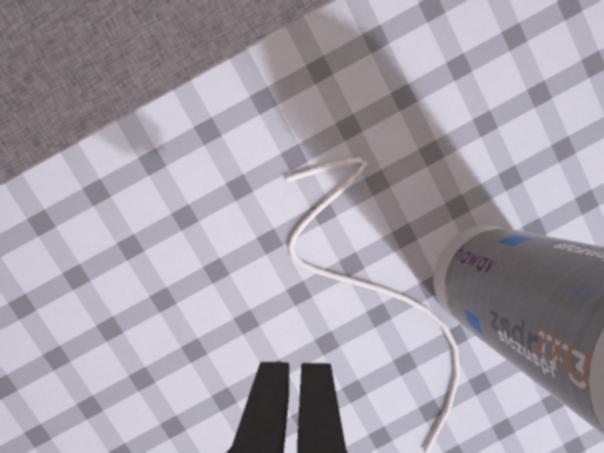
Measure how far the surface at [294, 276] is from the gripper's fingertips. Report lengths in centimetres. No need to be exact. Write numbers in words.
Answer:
ten centimetres
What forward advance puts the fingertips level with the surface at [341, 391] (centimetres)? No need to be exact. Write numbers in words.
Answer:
nine centimetres
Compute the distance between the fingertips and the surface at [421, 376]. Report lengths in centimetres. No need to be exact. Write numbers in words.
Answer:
fourteen centimetres
